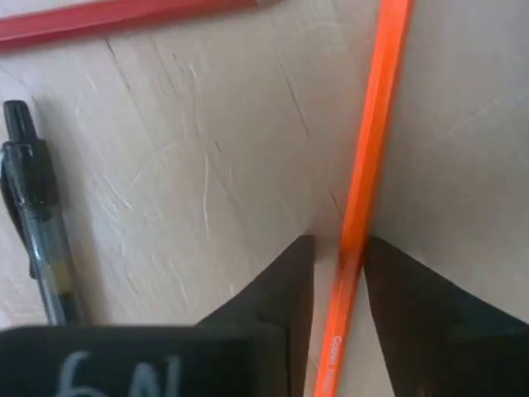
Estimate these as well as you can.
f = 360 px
<question>What's the straight-line gap from fingertip to the red pencil @ (101, 20), in m?</question>
<answer>0.090</answer>
<question>how far the orange pencil @ (382, 99) from gripper fingers
(in m)</question>
<answer>0.047</answer>
<question>Find the gripper displacement, left-right and up-down in the camera view, that aligns it with the black pen. (in m)</question>
<answer>0.088 to the left, then 0.013 up</answer>
